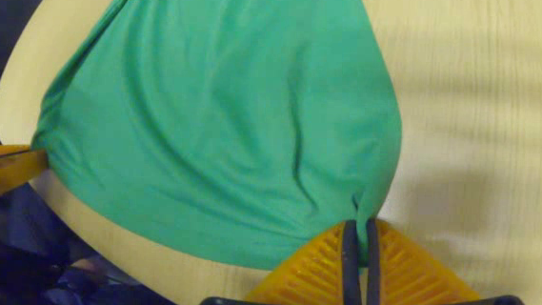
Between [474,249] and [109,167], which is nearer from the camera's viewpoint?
[474,249]

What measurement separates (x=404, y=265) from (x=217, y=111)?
0.143m

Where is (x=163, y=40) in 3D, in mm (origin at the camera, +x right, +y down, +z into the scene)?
(-95, -97, 229)

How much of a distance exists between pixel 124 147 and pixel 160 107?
47 millimetres

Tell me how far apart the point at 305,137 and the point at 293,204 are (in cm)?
4.1

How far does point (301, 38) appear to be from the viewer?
180 mm

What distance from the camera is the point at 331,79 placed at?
0.546 feet

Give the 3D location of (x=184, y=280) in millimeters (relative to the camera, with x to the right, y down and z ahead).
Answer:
(-63, 98, 183)

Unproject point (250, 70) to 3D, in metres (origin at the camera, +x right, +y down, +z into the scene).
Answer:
(-0.015, -0.058, 0.188)

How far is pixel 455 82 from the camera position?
14.1 centimetres

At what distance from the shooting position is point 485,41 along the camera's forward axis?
13.6cm

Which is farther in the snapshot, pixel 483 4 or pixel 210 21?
pixel 210 21

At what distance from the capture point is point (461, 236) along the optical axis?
0.419ft

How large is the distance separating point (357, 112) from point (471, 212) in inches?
3.36

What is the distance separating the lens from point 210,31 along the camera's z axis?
21.0 centimetres

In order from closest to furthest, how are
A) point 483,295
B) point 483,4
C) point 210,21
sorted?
point 483,295, point 483,4, point 210,21

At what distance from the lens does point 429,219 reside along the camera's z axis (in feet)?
0.447

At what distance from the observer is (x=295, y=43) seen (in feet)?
0.592

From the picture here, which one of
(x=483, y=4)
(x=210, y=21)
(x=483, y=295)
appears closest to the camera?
(x=483, y=295)

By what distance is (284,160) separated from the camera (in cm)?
16.7

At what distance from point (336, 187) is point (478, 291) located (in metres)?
0.101

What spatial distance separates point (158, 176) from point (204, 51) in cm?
10.3

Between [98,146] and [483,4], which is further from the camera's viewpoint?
[98,146]
